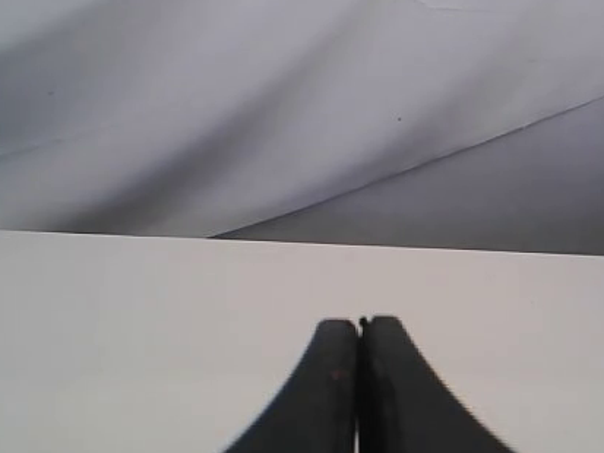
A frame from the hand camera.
If I'm looking through this camera, how far away is the spot at pixel (x=323, y=75), in mm? Leave out the unit.
822
Depth estimate for the spot at pixel (x=111, y=450), please. (in mm) Leave out the unit.
433
In this picture, how far from the camera is the spot at pixel (x=82, y=290), in mm? Leave out the unit.
603
Going by depth from the camera, is the spot at pixel (x=223, y=217) the nearer one relative to the spot at pixel (x=135, y=285)? Return a boolean.
False
The spot at pixel (x=5, y=345) is how far from the camera, in mm? Leave out the unit.
526
